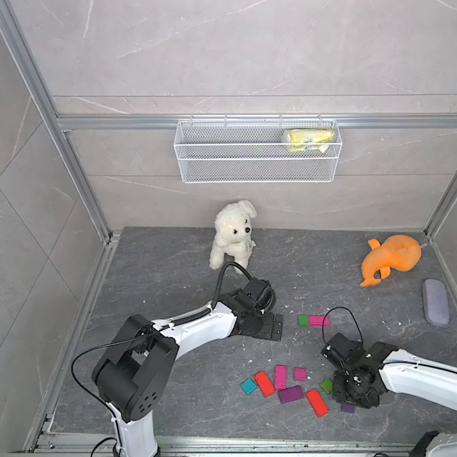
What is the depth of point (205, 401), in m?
0.861
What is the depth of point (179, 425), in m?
0.822
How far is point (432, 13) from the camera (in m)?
0.758
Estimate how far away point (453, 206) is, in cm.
115.2
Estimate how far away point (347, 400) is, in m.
0.765
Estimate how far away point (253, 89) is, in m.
0.879
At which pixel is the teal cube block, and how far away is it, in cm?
(248, 387), 86.9 cm
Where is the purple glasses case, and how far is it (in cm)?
(435, 294), 102.9 cm
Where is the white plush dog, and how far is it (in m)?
(232, 221), 0.982 m
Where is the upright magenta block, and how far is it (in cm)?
(280, 371), 90.2 cm
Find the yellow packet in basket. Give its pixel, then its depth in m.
(320, 140), 0.865 m
